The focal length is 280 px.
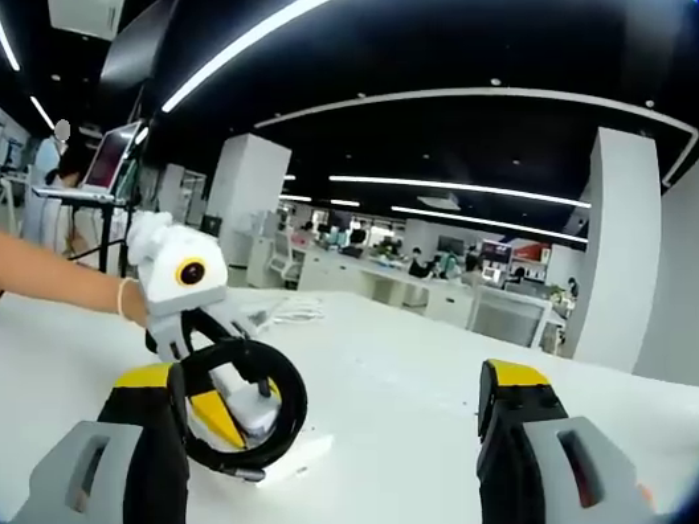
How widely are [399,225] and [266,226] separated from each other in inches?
94.85

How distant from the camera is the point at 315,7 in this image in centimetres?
147.3

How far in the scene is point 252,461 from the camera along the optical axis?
0.143 m

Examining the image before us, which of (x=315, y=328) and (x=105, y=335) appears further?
(x=315, y=328)

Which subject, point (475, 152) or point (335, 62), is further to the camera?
point (475, 152)

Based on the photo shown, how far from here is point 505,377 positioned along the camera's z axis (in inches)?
3.50

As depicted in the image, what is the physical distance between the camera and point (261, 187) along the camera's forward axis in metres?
4.549

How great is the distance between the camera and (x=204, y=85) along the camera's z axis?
3.141 metres

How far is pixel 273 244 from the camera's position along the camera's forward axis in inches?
148.75

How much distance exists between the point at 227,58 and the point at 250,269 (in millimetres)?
2883

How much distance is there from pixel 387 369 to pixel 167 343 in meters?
0.383

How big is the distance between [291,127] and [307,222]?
5.916 ft

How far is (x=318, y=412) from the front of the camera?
12.08 inches

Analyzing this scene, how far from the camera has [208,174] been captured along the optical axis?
484.5 centimetres

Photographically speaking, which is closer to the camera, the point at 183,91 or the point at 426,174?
the point at 183,91

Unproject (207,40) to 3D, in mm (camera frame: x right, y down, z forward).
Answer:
(-1560, -2469, 2082)

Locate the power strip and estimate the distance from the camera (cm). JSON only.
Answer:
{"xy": [295, 454], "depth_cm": 21.2}

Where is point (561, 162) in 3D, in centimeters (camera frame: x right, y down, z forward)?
(288.1, -126.8, 277.2)

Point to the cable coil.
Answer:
(242, 405)
